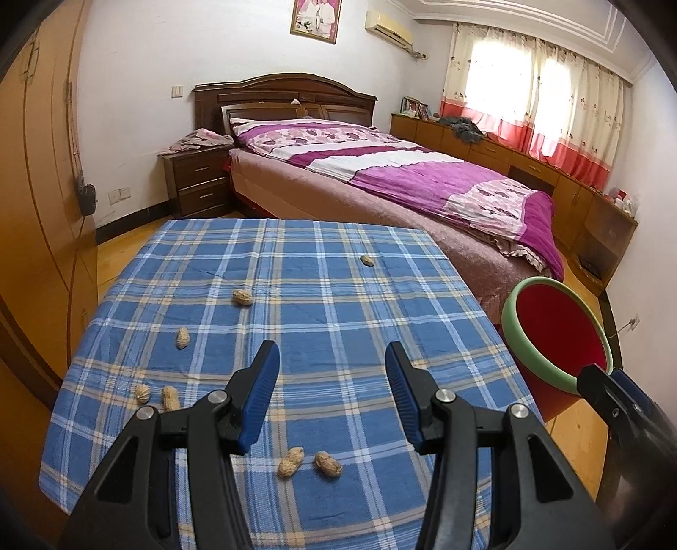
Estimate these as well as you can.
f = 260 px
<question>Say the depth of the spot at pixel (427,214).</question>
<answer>Its depth is about 86.1 cm.</answer>
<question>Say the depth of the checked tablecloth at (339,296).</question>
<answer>Its depth is about 34.3 cm.</answer>
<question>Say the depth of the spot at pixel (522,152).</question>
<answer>Its depth is about 221.0 cm.</answer>
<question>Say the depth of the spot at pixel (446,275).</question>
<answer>Its depth is about 41.5 cm.</answer>
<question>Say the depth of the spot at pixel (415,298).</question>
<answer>Its depth is about 35.8 cm.</answer>
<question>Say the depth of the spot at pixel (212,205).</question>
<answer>Its depth is about 160.9 cm.</answer>
